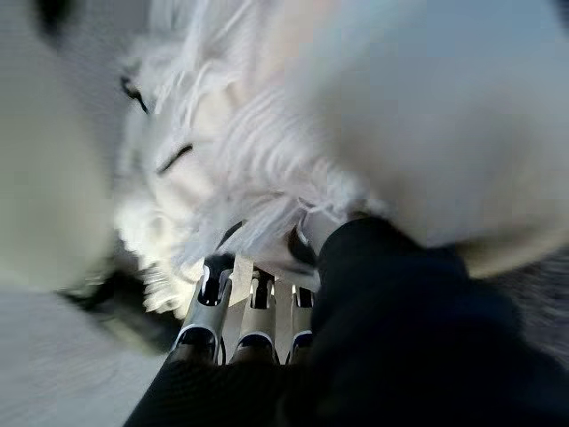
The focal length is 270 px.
Let me know the depth of the point at <133, 364>. Report lengths in centimeters. The camera is separated from the point at <133, 364> by 31.5 centimetres.
How far is it from the point at <13, 290> over to the point at <133, 364>? Report lengths in centimeters. The point at <133, 364> lies at a distance from the point at <13, 290> of about 14.7 centimetres.
Depth of the point at <13, 290> from the viewer? Report lengths in centimeters. The range from the camera to the point at <13, 290> is 28.3 centimetres.
